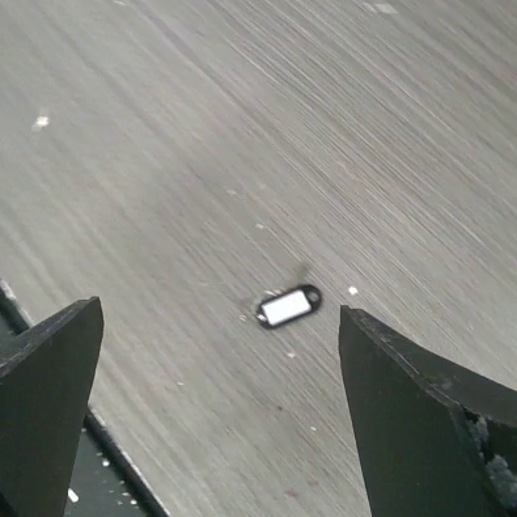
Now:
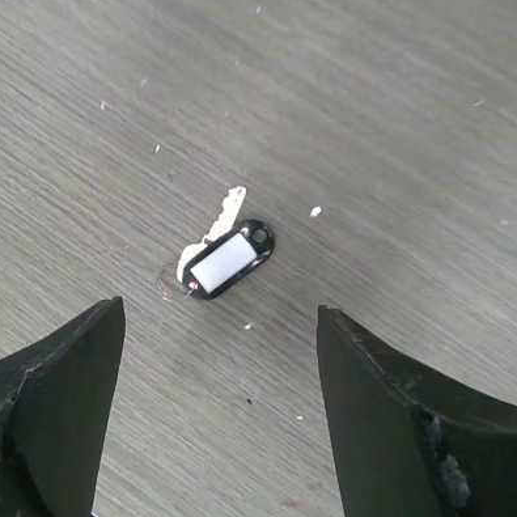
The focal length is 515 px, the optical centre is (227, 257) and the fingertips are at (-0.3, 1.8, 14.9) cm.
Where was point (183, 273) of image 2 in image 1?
[256, 308]
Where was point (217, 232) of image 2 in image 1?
[285, 287]
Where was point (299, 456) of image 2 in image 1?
[306, 457]
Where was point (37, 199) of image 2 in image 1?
[169, 237]
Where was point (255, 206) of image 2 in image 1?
[314, 277]
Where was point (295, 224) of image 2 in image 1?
[337, 295]
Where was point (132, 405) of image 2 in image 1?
[194, 392]
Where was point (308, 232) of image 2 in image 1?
[345, 302]
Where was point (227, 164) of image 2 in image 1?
[302, 247]
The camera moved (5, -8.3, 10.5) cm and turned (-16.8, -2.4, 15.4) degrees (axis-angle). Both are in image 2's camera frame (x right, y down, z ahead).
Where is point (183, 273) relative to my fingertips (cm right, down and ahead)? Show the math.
Match in image 1: (256, 308)
Lens distortion: small
With the camera's turn undone = (256, 308) rotated by (16.8, 2.4, -15.4) degrees = (270, 144)
Disparity in y = 144 - 273 = -129 px
Pixels from centre = 144 - 257 = -113 px
Depth = (focal length · move down - pixels from centre · move ahead) / disparity = (515 · (-8.3) - (-113) · 10.5) / (-129) = (-4274.5 - (-1186.5)) / (-129) = -3088 / (-129) = 23.9 cm
Right of the camera = (x - centre x) · depth / focal length = (183 - 227) · 23.9 / 515 = -2.0 cm
Down from the camera = (y - centre y) · depth / focal length = (273 - 257) · 23.9 / 515 = 0.7 cm
Offset = (right, down, depth) - fingertips = (-2.0, 0.7, 23.9) - (-0.3, 1.8, 14.9) = (-1.7, -1.1, 9.0) cm
If I closed now, would that point be between the fingertips? no
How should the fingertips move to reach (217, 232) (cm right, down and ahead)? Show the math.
Match in image 1: (285, 287)
Lens distortion: small
With the camera's turn undone = (285, 287) rotated by (16.8, 2.4, -15.4) degrees = (294, 115)
Disparity in y = 115 - 232 = -117 px
Pixels from centre = 115 - 257 = -142 px
Depth = (focal length · move down - pixels from centre · move ahead) / disparity = (515 · (-8.3) - (-142) · 10.5) / (-117) = (-4274.5 - (-1491)) / (-117) = -2783.5 / (-117) = 23.8 cm
Right of the camera = (x - centre x) · depth / focal length = (217 - 227) · 23.8 / 515 = -0.5 cm
Down from the camera = (y - centre y) · depth / focal length = (232 - 257) · 23.8 / 515 = -1.2 cm
Offset = (right, down, depth) - fingertips = (-0.5, -1.2, 23.8) - (-0.3, 1.8, 14.9) = (-0.2, -3.0, 8.9) cm
If I closed now, would that point be between the fingertips? no
